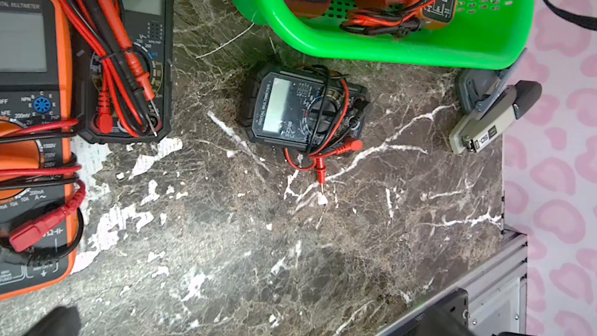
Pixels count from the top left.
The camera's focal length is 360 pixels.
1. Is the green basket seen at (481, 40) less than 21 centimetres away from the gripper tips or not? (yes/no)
no
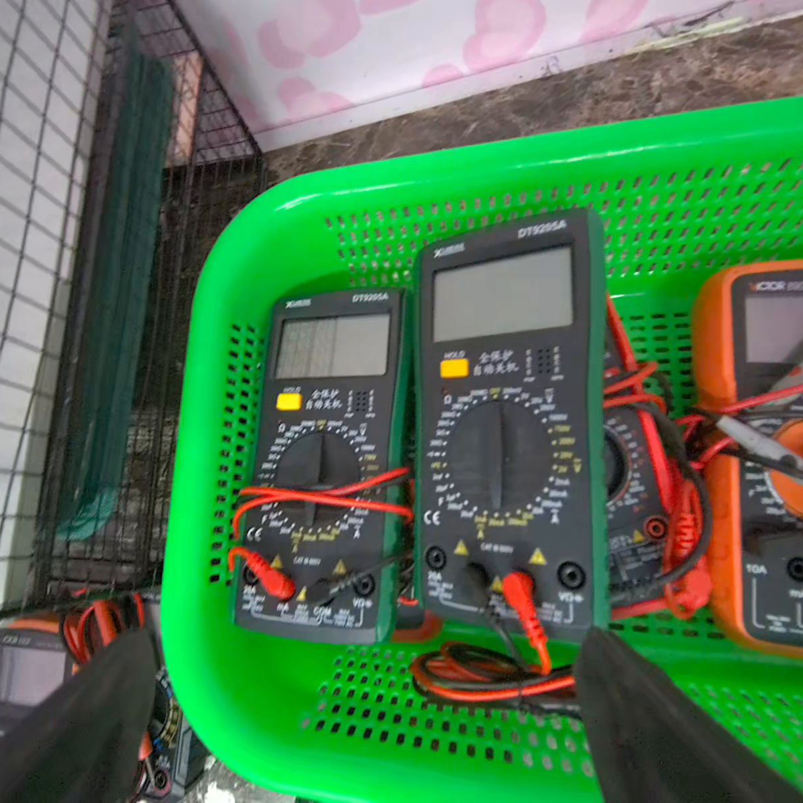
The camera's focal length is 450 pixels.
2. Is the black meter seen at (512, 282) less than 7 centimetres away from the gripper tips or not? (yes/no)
no
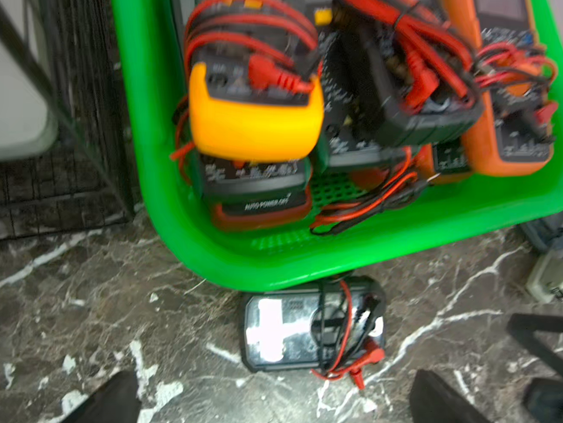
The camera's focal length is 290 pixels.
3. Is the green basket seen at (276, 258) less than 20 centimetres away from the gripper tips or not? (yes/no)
yes
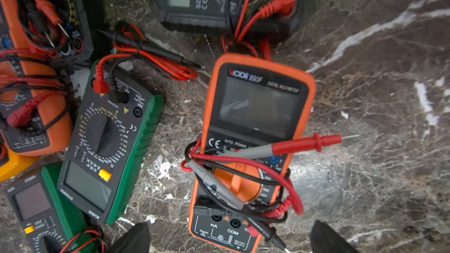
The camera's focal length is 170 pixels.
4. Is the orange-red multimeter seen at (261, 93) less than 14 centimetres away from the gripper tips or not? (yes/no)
yes
